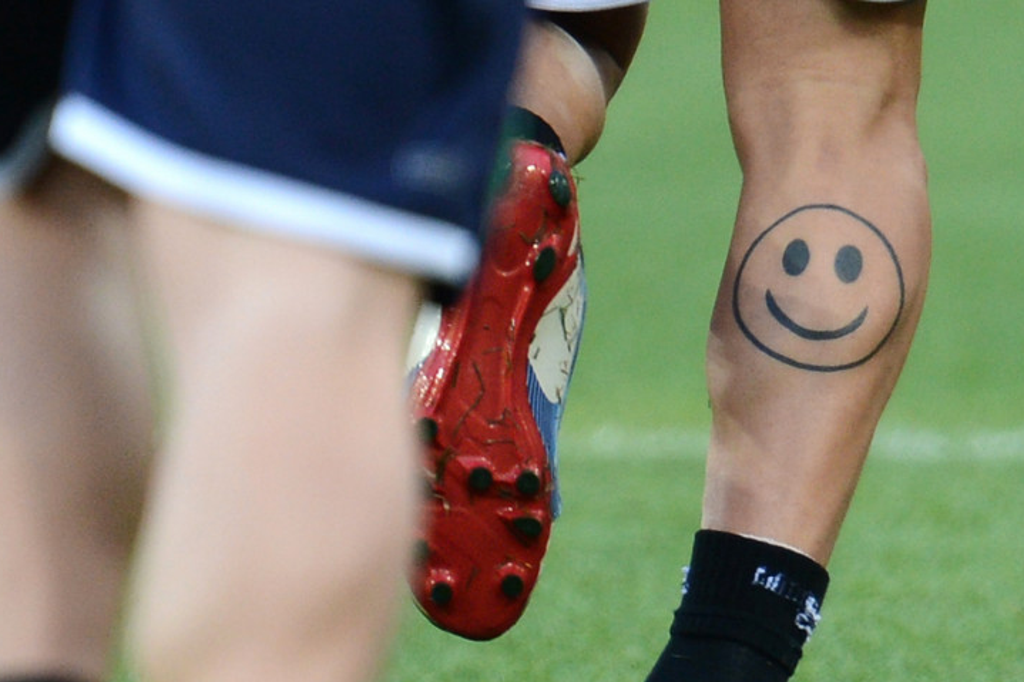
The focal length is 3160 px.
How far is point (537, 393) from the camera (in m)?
1.771
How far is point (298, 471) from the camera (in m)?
1.257
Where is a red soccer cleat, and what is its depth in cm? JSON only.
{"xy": [502, 406], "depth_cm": 172.4}
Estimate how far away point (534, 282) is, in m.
1.745
